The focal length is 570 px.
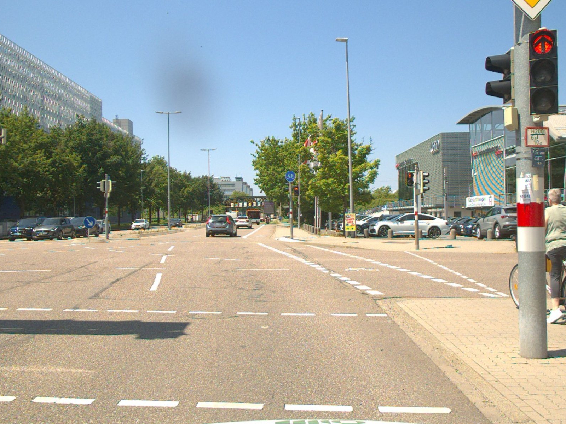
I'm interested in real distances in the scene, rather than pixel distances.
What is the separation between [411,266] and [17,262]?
38.4ft

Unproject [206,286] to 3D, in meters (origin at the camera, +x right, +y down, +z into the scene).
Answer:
(-1.53, 1.42, 11.47)

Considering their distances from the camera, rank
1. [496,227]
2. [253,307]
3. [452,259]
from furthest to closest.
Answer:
[496,227] → [452,259] → [253,307]

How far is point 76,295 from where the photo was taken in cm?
1018

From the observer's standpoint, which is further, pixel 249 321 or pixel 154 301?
pixel 154 301

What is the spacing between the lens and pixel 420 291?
10.7 m

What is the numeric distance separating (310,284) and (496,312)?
4.19 metres

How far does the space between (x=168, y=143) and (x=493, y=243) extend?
33.7m

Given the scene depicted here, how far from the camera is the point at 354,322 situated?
7824mm

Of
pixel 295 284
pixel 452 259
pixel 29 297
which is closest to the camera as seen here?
pixel 29 297

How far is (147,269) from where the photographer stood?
48.8ft

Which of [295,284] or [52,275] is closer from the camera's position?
[295,284]

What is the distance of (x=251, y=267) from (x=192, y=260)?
3156 mm

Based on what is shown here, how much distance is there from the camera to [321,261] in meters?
16.8

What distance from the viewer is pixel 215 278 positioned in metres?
12.8

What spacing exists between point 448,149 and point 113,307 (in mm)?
71452

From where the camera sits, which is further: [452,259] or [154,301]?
[452,259]

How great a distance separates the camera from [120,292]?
10555 millimetres

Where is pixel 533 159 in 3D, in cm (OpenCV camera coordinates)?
(2138, -427, 4846)

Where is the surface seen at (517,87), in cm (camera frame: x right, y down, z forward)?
(256, -130, 621)

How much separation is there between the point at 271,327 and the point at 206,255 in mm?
12692

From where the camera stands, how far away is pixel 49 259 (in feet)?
59.8

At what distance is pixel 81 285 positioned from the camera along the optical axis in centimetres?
1149
